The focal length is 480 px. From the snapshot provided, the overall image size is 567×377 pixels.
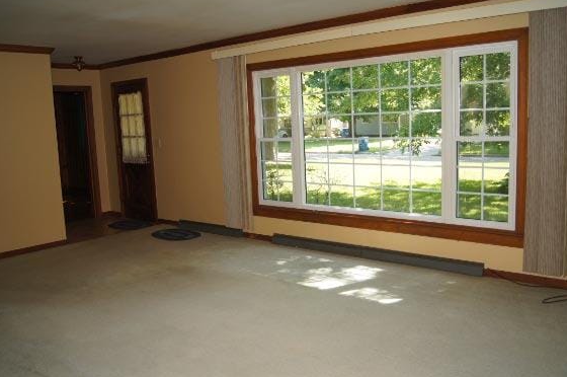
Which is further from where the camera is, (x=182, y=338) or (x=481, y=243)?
(x=481, y=243)

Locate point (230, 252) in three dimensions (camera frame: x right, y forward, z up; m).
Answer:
(-0.63, 5.70, -0.77)

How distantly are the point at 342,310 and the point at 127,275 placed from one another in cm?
241

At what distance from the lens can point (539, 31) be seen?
3.96 m

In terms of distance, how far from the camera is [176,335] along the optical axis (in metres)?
3.49

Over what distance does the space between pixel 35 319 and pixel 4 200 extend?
2741 mm

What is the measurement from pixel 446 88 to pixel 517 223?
1.43 meters

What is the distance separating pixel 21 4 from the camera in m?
4.12

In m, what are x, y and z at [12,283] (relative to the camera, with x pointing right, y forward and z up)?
(-2.79, 4.92, -0.97)

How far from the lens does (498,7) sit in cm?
413

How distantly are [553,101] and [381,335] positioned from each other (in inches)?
95.0

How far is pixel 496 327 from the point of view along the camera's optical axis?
3.38 m

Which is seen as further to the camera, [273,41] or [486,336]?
[273,41]

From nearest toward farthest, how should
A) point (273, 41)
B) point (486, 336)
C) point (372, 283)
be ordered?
point (486, 336)
point (372, 283)
point (273, 41)

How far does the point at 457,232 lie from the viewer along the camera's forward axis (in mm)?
4668

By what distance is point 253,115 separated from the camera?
6.24 meters

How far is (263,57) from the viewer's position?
6.00m

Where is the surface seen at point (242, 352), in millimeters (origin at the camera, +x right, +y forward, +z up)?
(-276, 3204, -1100)

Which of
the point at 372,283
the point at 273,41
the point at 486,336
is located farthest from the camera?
the point at 273,41

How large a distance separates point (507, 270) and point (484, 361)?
5.54 ft

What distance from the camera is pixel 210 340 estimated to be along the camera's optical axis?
3.41 meters

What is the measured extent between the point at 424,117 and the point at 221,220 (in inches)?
143

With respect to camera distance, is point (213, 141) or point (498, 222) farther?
point (213, 141)
